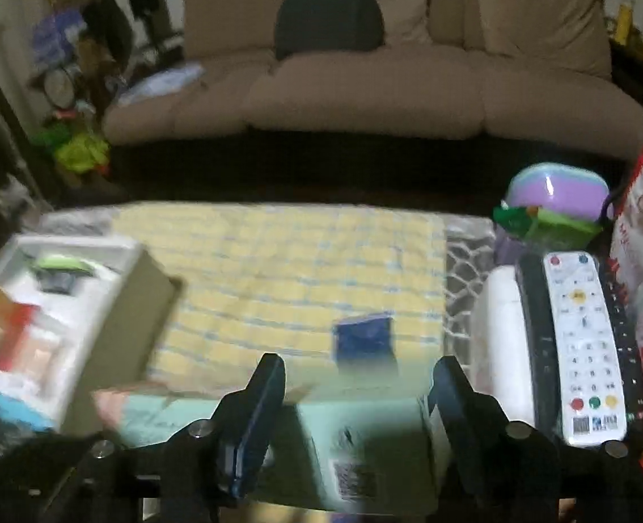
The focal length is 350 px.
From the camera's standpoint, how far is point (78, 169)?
123.3 cm

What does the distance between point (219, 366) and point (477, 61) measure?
1099mm

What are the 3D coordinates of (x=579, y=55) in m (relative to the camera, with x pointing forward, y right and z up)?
(0.817, 0.881, 0.746)

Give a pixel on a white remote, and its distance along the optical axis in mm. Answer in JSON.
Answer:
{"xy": [584, 344], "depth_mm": 165}

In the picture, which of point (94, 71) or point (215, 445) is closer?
point (215, 445)

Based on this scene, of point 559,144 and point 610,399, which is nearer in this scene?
point 610,399

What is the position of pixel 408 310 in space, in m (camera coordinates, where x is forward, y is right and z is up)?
(0.349, 0.089, -0.050)

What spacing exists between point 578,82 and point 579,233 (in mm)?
925

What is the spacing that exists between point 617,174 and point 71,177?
2189 millimetres

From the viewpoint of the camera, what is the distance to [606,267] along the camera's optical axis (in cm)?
19.5

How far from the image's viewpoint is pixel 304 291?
38.4cm

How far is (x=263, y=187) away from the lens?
105.4 centimetres

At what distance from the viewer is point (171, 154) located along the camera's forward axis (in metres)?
1.02

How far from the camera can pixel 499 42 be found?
921mm

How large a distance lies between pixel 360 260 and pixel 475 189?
2.078ft

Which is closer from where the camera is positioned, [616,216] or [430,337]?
[616,216]

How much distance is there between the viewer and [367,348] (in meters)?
0.33

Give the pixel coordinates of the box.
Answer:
[366, 440]

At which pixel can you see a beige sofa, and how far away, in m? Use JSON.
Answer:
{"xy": [394, 88], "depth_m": 0.786}

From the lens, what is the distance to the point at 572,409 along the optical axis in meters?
0.14

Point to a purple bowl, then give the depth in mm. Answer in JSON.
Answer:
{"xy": [559, 191], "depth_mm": 276}
